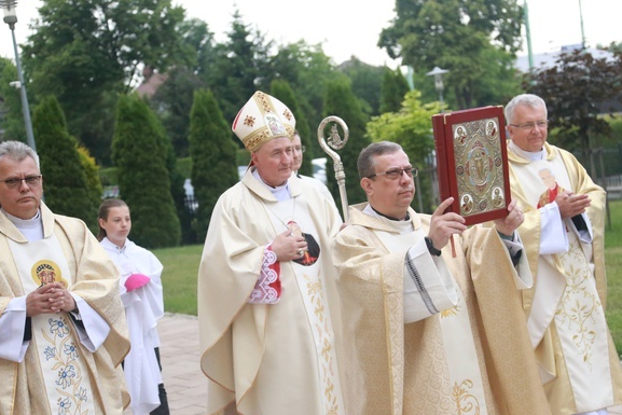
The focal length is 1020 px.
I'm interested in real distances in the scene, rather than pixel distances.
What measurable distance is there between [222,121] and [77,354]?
71.0 ft

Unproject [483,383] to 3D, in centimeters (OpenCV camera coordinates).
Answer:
(78, 80, 461)

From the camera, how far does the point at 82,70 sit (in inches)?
1888

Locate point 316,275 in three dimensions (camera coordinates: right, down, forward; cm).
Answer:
(3, 37, 559)

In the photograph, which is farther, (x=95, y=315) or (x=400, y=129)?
(x=400, y=129)

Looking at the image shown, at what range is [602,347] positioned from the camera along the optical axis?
5.92 meters

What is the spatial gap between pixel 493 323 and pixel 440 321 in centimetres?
25

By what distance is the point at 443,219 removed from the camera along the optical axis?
13.7 ft

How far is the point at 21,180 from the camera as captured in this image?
500cm

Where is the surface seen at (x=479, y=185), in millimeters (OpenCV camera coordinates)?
(716, -92, 4331)

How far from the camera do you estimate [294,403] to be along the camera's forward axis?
5.33 metres

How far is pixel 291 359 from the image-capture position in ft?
17.7

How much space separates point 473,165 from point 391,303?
0.68 m

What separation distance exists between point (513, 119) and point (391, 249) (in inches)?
72.1

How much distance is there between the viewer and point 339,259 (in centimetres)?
464

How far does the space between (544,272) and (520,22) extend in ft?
139

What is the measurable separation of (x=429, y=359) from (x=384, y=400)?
27 centimetres

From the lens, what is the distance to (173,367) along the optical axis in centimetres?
1042

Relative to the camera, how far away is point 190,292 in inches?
628

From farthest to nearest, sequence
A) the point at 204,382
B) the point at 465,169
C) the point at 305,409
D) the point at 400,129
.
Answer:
the point at 400,129
the point at 204,382
the point at 305,409
the point at 465,169

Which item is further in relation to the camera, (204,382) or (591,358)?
(204,382)

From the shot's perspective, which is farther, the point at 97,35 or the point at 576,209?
the point at 97,35

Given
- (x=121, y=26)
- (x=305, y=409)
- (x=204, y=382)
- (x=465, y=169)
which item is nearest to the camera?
(x=465, y=169)
